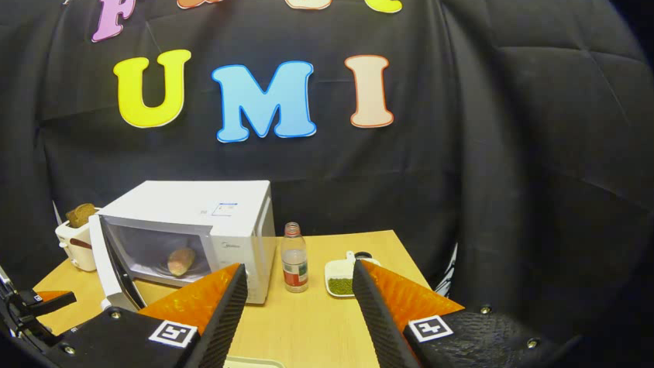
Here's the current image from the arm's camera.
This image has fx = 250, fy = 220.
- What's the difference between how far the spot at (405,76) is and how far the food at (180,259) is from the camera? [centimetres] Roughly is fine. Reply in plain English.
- Along the optical axis, the spot at (405,76) is offset behind the food at (180,259) by 31 cm.
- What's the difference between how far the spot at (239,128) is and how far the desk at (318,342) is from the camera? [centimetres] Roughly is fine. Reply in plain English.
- Along the optical axis, the spot at (239,128) is offset behind the desk at (318,342) by 38 cm.
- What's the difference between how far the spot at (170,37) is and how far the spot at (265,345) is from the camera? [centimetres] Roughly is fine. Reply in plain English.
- Along the optical axis, the spot at (170,37) is offset behind the spot at (265,345) by 24 cm.
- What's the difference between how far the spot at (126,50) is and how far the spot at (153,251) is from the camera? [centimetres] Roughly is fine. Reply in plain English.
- Along the optical axis, the spot at (126,50) is offset behind the spot at (153,251) by 9 cm.
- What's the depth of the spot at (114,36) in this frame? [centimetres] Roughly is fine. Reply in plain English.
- From the lens, the spot at (114,36) is about 54 cm away.
